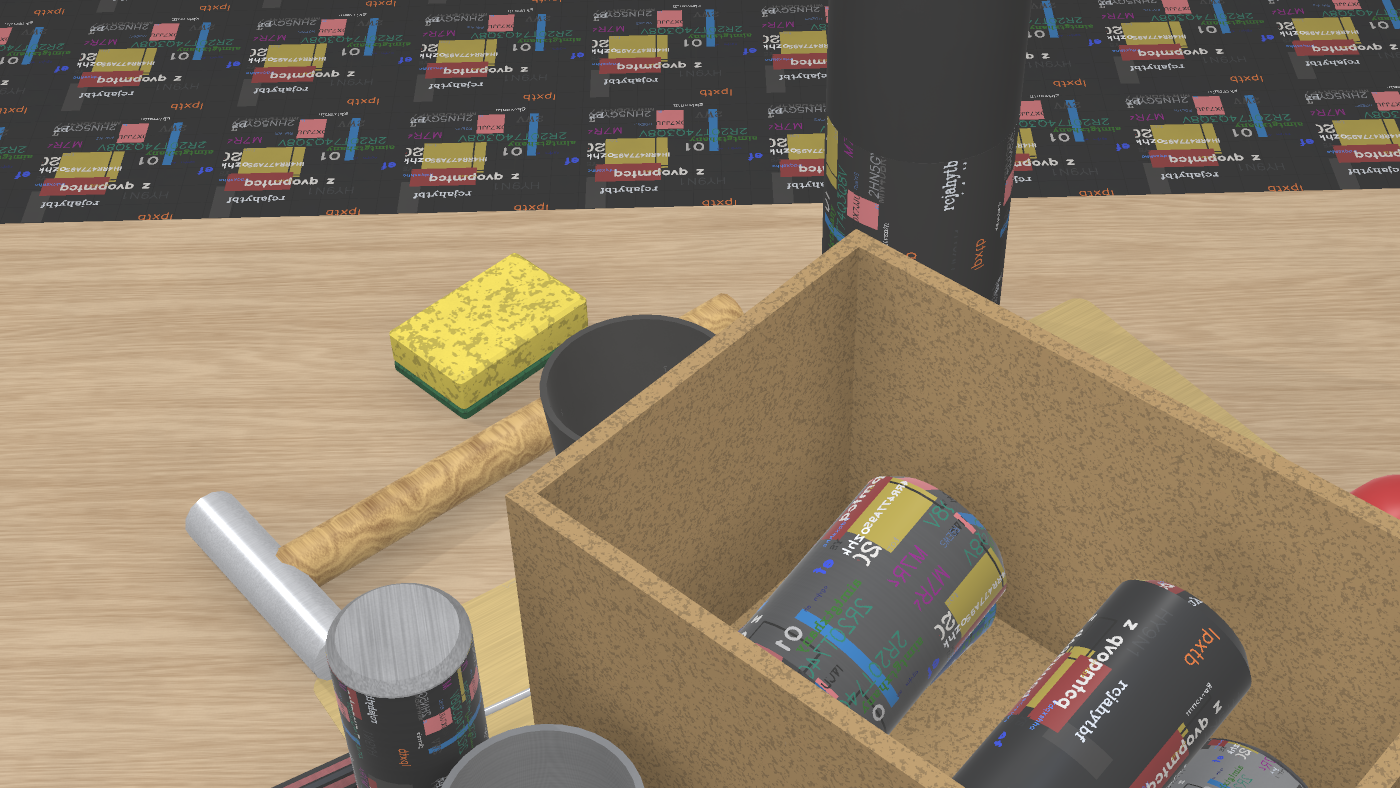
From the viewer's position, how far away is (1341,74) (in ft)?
8.697

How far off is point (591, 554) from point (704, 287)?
1.247 ft

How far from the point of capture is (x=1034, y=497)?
2.759ft

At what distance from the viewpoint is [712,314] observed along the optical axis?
1.022m

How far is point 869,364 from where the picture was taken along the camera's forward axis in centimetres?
87.0

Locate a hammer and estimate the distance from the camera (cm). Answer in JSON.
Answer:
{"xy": [372, 519], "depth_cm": 92.8}

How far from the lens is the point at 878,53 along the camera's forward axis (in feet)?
2.836

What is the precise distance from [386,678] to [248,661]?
0.656 ft

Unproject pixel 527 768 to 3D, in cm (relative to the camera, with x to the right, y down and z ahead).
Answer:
(-6.6, 14.4, 78.2)

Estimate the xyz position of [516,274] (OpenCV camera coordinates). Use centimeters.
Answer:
(-9.4, -6.1, 104.5)

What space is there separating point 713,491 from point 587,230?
1.024 ft

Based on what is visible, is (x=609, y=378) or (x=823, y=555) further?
(x=609, y=378)

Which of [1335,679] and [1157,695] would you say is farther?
[1335,679]

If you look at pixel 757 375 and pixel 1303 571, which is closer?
pixel 1303 571

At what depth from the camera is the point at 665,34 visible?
2.751 meters

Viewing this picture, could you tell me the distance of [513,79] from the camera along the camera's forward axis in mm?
2684

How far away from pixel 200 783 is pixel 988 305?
38.2cm

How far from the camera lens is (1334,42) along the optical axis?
8.869 feet

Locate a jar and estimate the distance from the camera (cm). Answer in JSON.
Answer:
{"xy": [883, 598], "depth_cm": 74.0}
